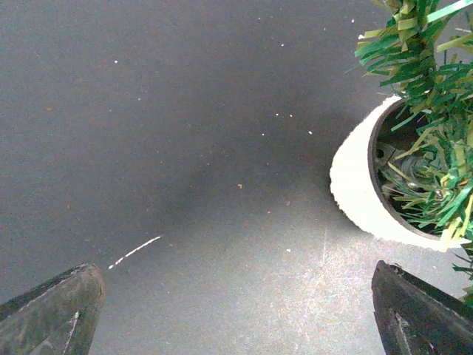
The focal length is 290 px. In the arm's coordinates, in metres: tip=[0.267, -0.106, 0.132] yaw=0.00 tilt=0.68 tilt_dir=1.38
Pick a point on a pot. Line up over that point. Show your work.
Pot: at (355, 185)
Where the gripper would land: (215, 261)
Gap right in the image ≈ 0.090 m
Gap up in the image ≈ 0.051 m
Image right, in the arm's axes = (cos(yaw), sin(yaw)) = (cos(0.00), sin(0.00)) = (1.000, 0.000)
Image up, in the arm's axes = (-sin(yaw), cos(yaw)) = (0.000, 1.000)
Move = gap right * image right + gap up * image up = 0.090 * (1.000, 0.000) + 0.051 * (0.000, 1.000) = (0.090, 0.051) m
New position = tip + move = (0.267, -0.106) + (0.090, 0.051) = (0.357, -0.055) m
Distance to move = sqrt(0.090^2 + 0.051^2) = 0.103 m
Lined up already (within 0.02 m)? 0.103 >= 0.02, so no
